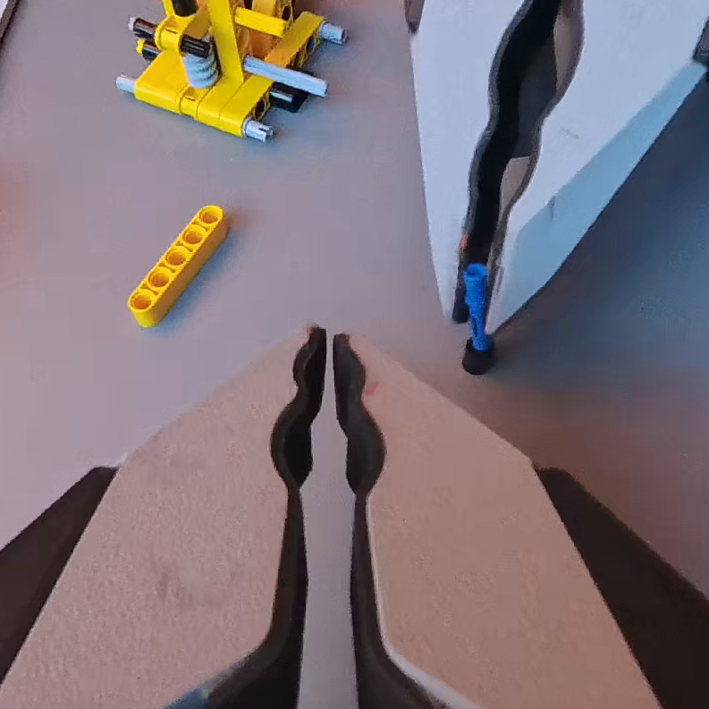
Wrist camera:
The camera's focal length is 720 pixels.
Estimate how far from the lens the spot at (278, 451) is. Give it in cm. Answer: 9.9 centimeters.
Where along the depth axis is the spot at (84, 357), counting from the camera (cm)? Answer: 19.2 centimeters.
What distance is the spot at (262, 363) from the camera at (cm)? Answer: 11.7 centimeters.
What's the as-the-crow-flies distance from the spot at (508, 301) to the spot at (84, 357) (cm)? Answer: 11.1 centimeters.
At what distance from the camera does the spot at (508, 301) appear (cm)? Answer: 16.1 centimeters.
What's the camera depth reading for the spot at (456, 224) (cm)? Answer: 16.2 centimeters.
What's the spatial distance between the spot at (456, 224) and the spot at (278, 451) (cm)? Answer: 8.3 centimeters.
Tell me the distance between the camera and the spot at (338, 570). Give it in cm. Answer: 16.3 centimeters.
